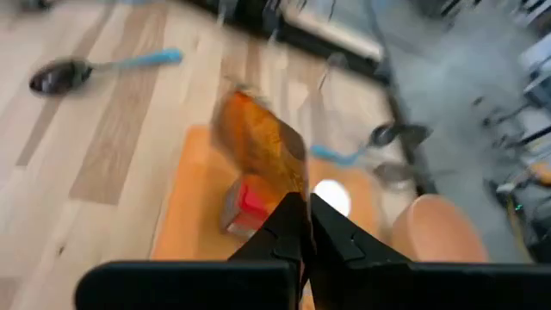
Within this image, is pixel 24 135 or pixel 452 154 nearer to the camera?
pixel 24 135

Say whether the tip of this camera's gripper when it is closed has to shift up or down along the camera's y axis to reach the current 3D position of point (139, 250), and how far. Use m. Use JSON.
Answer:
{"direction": "down", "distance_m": 0.079}

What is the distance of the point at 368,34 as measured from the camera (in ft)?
10.328

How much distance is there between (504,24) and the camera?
485.9cm

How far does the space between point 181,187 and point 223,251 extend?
0.092 m

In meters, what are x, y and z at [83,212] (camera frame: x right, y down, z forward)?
(-0.196, 0.057, 0.285)

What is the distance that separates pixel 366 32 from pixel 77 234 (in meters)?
3.472

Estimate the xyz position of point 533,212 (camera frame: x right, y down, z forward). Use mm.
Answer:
(2321, 506, 2511)

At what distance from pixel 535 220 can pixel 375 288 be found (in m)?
3.324

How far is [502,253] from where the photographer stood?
209.4 centimetres

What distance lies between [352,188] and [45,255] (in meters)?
0.356

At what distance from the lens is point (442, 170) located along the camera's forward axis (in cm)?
235.0

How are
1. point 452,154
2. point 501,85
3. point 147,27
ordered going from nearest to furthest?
point 147,27 < point 452,154 < point 501,85

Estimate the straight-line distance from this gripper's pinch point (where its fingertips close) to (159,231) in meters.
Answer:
0.249

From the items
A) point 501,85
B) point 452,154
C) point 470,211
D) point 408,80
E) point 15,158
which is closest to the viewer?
point 15,158

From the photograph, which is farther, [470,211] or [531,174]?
[531,174]

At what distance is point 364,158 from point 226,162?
0.271 meters

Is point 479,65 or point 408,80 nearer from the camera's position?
point 408,80

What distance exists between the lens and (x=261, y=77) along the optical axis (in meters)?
0.518

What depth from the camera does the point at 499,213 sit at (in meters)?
2.371

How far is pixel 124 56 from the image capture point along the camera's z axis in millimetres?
408

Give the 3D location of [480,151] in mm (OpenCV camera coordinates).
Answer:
(2077, -50, 2821)

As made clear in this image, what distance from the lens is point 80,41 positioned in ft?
1.273

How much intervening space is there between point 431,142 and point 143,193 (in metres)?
2.693

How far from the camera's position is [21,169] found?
0.280 metres

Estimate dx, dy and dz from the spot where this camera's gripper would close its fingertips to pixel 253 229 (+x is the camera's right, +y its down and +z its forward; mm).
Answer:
(-35, 62, 198)

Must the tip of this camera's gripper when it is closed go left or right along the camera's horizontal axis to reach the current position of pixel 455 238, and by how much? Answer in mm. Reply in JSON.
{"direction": "right", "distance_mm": 274}
